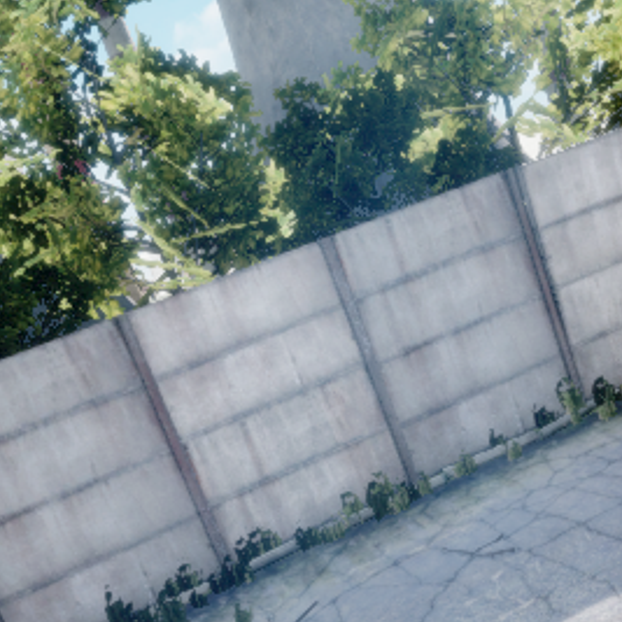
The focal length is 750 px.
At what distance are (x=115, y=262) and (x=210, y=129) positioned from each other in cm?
271

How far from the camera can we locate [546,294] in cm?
1101

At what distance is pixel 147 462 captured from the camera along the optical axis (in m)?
9.78

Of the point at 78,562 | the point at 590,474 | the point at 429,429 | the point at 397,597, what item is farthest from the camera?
the point at 429,429

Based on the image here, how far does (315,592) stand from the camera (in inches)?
331

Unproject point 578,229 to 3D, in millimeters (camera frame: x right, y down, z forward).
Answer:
(3945, -1150, 11000)

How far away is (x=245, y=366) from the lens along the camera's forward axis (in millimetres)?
10079

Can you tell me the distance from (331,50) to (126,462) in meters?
76.1

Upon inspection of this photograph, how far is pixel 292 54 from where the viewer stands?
8148 centimetres

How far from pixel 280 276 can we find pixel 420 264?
200 cm

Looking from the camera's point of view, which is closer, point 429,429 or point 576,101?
point 429,429

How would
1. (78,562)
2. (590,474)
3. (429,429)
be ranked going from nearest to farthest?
(590,474) → (78,562) → (429,429)

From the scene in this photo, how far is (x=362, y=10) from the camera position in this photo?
16.4 meters

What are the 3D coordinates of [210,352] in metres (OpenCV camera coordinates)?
(-1.33, 0.60, 9.98)

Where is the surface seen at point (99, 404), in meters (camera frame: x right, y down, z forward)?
(-2.74, 1.25, 9.68)

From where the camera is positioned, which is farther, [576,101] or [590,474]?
[576,101]

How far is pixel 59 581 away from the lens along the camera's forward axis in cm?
946

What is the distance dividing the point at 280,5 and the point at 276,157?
73588 mm

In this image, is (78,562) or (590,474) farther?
(78,562)

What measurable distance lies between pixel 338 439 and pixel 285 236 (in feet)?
17.9

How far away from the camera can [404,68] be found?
16.6 metres

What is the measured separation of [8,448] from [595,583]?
7071 mm

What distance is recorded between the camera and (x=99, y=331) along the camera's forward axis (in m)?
9.73
